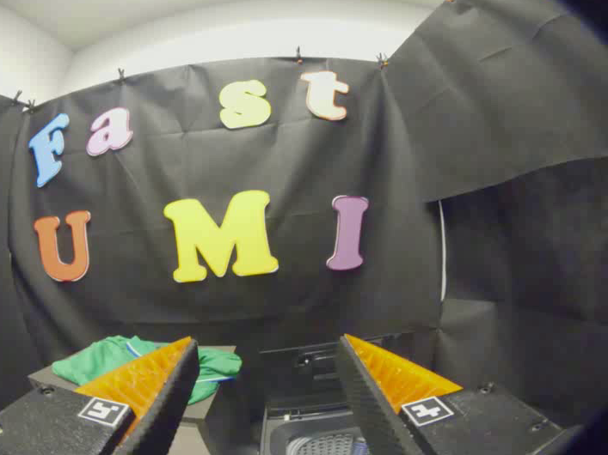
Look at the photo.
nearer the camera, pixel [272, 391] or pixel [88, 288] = pixel [272, 391]
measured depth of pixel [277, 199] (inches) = 35
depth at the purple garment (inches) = no purple garment visible
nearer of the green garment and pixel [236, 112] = green garment
